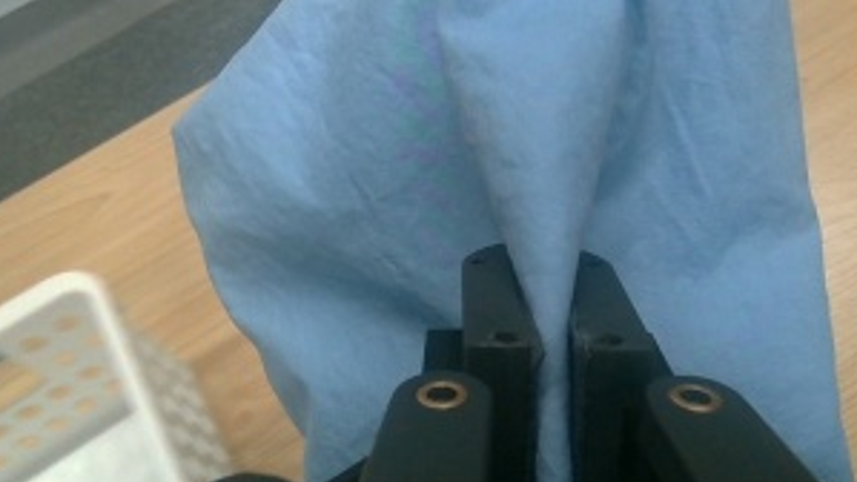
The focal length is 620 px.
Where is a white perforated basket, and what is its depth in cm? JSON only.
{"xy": [47, 377], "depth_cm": 24.4}
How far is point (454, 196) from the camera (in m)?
0.119
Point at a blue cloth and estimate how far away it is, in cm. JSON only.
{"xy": [359, 130], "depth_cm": 12.3}
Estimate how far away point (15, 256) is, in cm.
33.4
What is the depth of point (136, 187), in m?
0.341
